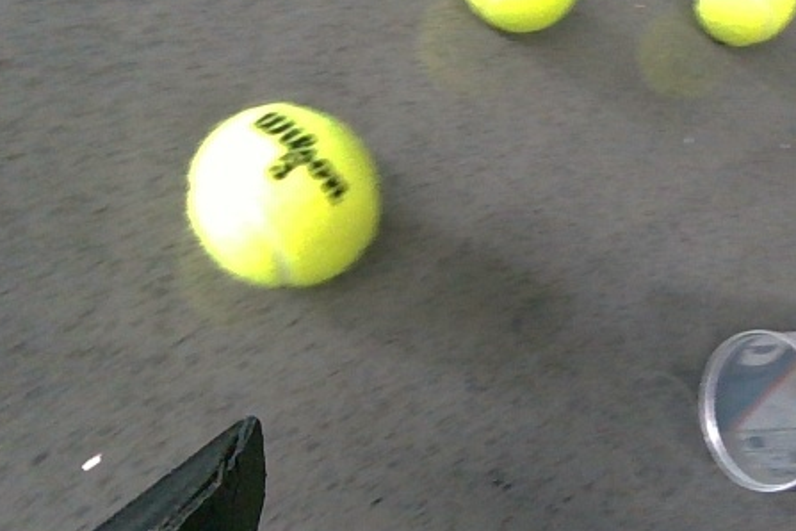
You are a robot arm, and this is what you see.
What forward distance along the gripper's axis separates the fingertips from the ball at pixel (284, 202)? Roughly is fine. 15 cm
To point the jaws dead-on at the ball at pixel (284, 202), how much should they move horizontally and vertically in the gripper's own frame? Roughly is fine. left: 8 cm, down: 2 cm
